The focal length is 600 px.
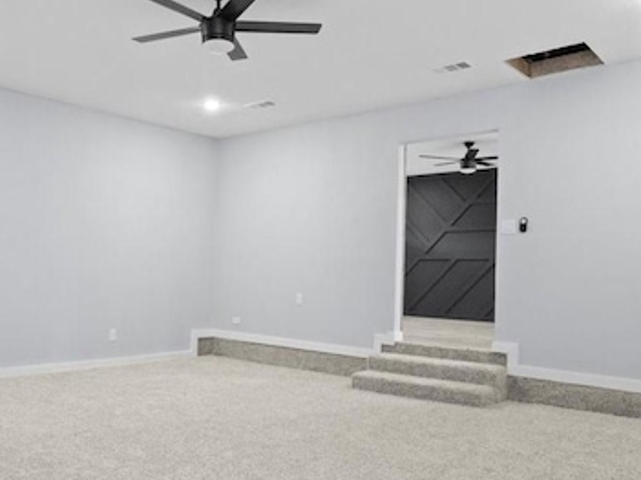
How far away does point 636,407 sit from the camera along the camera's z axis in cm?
480

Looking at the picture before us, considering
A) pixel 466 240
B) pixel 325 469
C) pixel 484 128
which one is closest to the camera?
pixel 325 469

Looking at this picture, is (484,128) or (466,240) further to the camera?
(466,240)

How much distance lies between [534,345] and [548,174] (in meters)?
1.52

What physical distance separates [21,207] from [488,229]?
263 inches

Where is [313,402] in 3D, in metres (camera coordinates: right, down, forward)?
(-0.07, 1.36, 4.92)

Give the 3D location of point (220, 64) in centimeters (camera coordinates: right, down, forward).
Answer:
(-87, -148, 512)

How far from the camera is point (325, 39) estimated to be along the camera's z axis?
15.1ft

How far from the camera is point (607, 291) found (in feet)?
16.7

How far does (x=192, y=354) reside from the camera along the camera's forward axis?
7.35 meters

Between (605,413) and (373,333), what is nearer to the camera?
(605,413)

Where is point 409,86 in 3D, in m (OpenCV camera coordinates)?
(0.82, -1.43, 5.76)

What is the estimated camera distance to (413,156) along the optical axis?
8650 mm

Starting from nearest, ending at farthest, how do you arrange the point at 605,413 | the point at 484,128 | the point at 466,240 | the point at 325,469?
the point at 325,469 → the point at 605,413 → the point at 484,128 → the point at 466,240

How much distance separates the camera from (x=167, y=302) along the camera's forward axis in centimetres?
711

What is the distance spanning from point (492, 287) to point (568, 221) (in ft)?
13.4

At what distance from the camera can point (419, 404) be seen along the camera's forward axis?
4.97m

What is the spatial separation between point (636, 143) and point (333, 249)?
3054 mm

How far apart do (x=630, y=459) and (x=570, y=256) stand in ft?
6.75

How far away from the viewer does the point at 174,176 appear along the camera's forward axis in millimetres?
7285

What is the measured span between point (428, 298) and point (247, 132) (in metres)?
4.32

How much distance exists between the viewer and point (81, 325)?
6.20 metres

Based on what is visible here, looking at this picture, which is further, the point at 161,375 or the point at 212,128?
the point at 212,128
